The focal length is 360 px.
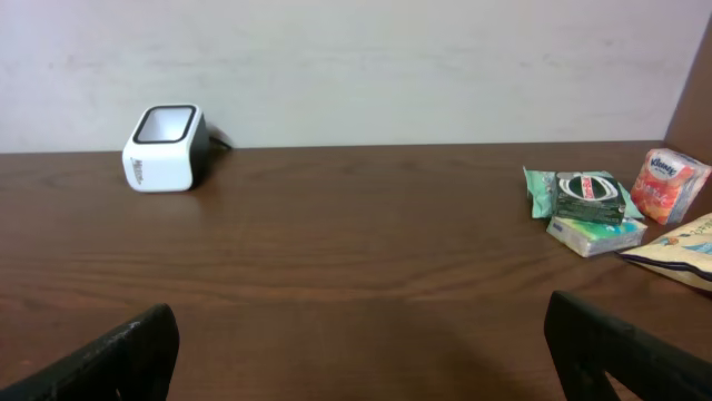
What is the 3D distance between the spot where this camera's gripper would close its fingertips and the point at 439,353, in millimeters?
210

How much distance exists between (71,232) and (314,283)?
0.304 m

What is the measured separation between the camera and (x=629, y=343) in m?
0.066

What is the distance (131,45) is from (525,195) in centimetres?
60.5

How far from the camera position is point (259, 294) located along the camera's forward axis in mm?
330

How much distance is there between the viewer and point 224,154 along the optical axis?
0.602 meters

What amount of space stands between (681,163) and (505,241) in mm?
201

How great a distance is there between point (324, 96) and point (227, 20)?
0.576 feet

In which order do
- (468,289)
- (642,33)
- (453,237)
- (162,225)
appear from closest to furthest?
(468,289) < (453,237) < (162,225) < (642,33)

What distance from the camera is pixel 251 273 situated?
355mm

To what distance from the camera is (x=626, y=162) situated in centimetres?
55.7

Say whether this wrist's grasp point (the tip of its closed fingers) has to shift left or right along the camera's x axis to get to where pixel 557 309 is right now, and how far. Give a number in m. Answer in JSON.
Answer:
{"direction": "right", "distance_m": 0.051}

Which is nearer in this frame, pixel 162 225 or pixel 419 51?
pixel 162 225

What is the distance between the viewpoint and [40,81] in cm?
55.9

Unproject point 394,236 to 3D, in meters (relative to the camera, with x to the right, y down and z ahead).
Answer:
(0.046, 0.042, 0.402)

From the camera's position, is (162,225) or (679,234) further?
(162,225)

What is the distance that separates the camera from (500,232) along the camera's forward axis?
1.337 feet

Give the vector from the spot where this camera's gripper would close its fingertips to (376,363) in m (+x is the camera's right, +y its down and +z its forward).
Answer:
(0.018, 0.089, 0.175)

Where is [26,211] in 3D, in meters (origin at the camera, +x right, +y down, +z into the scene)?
(-0.419, 0.016, 0.459)

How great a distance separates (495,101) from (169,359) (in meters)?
0.605

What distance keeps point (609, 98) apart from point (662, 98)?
9.0cm

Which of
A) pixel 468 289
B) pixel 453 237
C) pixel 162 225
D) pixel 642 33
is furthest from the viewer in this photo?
pixel 642 33

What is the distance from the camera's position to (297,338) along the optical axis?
290 mm

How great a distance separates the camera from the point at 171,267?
363mm

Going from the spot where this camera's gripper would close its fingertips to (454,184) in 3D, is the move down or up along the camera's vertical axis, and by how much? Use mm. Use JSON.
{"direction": "up", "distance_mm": 55}

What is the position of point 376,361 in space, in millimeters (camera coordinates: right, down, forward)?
(18, 122, 271)

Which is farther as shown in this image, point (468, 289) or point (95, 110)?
point (95, 110)
